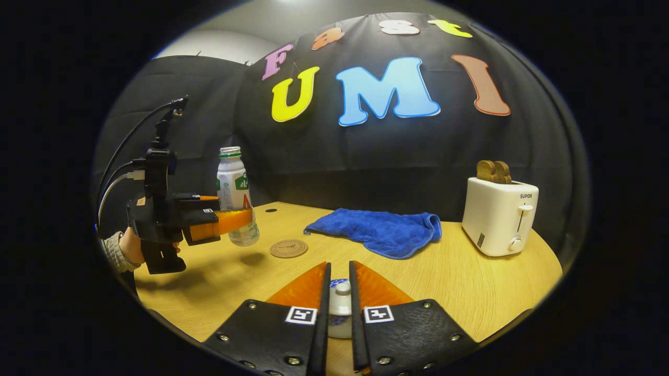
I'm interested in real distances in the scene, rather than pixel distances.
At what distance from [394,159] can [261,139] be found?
683 mm

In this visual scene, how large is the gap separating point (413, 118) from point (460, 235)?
0.418 m

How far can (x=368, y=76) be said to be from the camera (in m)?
0.470

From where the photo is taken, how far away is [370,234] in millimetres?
384

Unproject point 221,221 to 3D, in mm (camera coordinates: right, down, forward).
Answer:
(-147, 41, 176)

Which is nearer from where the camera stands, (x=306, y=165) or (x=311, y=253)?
(x=311, y=253)

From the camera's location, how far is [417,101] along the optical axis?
41.8 centimetres

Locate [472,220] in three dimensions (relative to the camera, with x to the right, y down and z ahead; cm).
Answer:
(33.2, 7.6, 29.9)

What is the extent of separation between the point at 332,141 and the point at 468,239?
0.571 m

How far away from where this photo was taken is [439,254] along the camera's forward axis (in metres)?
0.272

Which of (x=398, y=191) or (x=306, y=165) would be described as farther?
(x=306, y=165)

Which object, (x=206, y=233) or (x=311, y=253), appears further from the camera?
(x=311, y=253)

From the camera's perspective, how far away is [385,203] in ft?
1.815

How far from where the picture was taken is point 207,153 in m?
0.816

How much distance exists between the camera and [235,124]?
35.66 inches

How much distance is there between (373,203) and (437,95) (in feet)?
1.625

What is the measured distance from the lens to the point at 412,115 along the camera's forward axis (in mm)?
439

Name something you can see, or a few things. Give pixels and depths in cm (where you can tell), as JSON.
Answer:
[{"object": "white toaster", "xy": [499, 216]}, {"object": "teapot lid", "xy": [342, 289]}, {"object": "blue towel", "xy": [381, 230], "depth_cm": 39.0}, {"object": "round coaster", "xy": [288, 248], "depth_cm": 35.7}]
